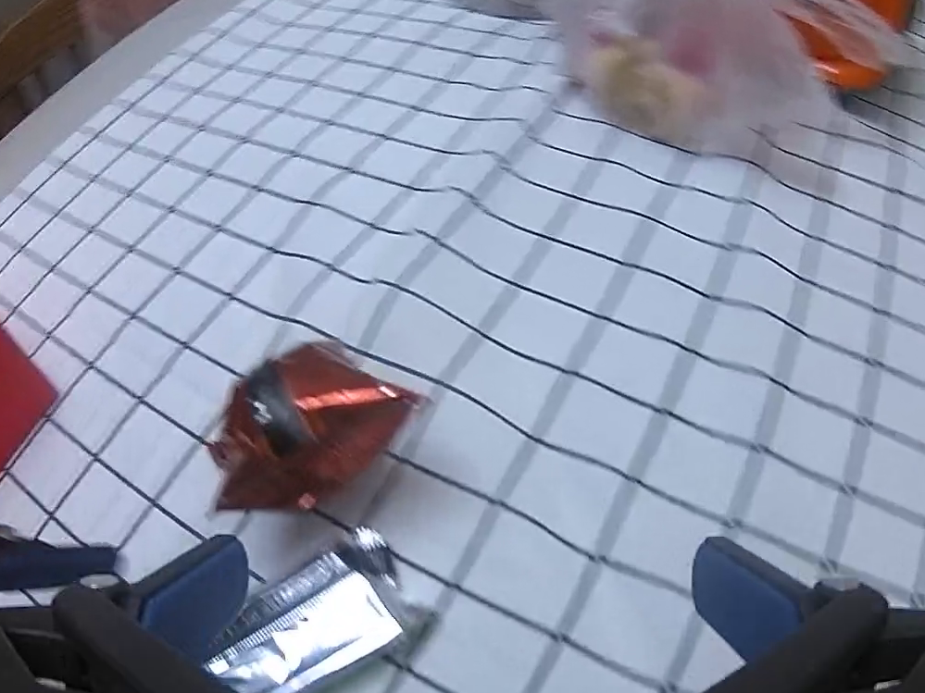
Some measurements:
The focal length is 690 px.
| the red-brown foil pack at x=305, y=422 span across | 5.7cm |
